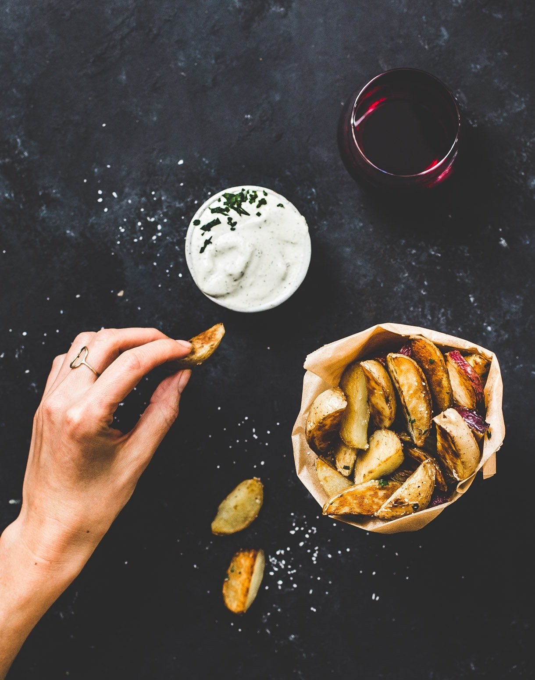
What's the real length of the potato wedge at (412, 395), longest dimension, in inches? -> ~2.3 in.
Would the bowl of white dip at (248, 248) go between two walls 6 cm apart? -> No.
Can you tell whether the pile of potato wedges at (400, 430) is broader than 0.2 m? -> No.
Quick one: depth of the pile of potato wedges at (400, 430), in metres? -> ~0.525 m.
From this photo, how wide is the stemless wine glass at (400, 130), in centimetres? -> ~9.0 cm.
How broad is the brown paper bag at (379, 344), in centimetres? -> ~14.0 cm.
